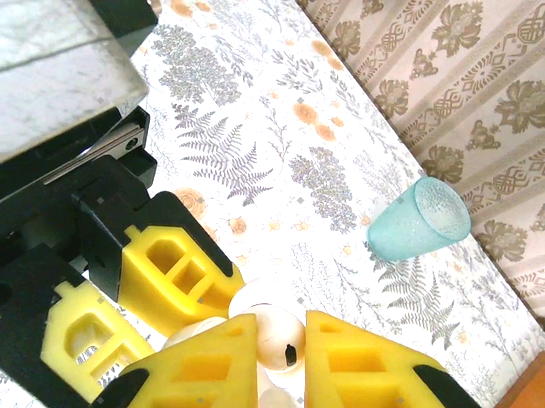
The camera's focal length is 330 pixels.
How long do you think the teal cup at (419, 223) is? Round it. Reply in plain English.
It's 11 cm long.
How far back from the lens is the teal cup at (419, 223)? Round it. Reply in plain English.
Roughly 33 cm from the viewpoint.
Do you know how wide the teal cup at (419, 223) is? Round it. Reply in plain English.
Looks like 7 cm.
